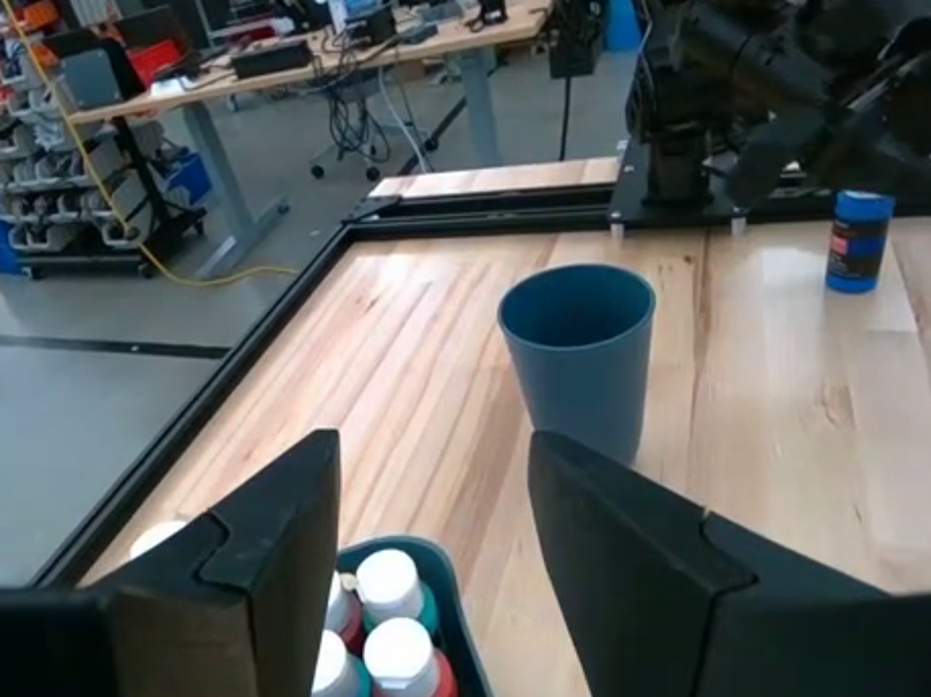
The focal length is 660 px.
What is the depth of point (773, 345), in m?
0.494
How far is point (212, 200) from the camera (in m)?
3.665
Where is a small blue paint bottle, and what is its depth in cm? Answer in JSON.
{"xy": [864, 210], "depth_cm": 47.5}
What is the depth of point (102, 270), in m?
3.482
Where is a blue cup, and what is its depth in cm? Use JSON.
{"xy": [579, 310], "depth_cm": 42.2}
